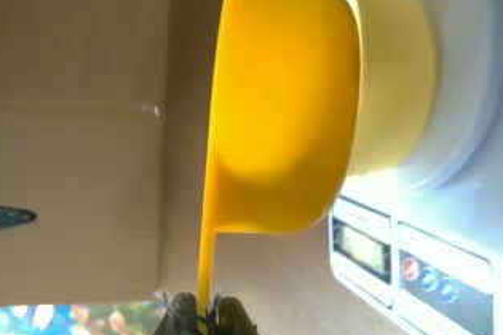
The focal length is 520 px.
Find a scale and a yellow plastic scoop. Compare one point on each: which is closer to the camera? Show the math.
Scale: pixel (433, 219), depth ~ 25.1 cm
Yellow plastic scoop: pixel (288, 50), depth ~ 11.0 cm
Comparison: 11.0 < 25.1
Answer: yellow plastic scoop
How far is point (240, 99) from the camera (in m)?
0.107
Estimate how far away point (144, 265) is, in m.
1.092
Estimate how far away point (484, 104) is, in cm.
20.9
